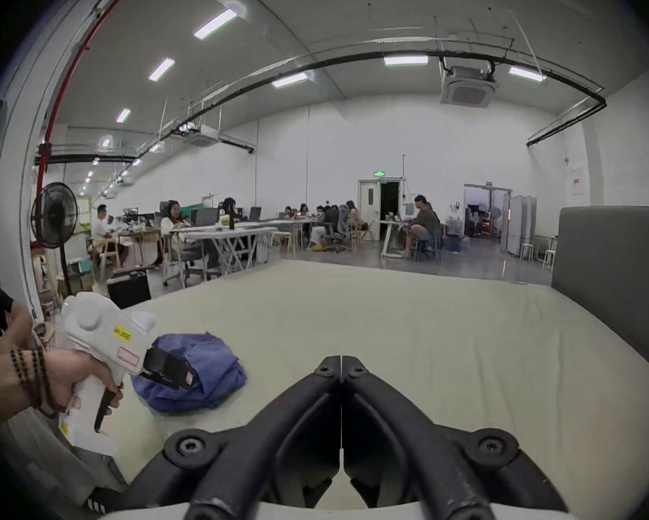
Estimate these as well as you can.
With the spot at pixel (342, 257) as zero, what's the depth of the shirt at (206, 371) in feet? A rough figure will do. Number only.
-13
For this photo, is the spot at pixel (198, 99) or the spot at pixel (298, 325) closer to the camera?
spot at pixel (298, 325)
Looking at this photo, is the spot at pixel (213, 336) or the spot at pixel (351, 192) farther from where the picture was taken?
spot at pixel (351, 192)
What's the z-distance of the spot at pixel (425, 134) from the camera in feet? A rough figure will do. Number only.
19
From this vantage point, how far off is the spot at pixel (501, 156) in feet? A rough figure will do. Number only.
16
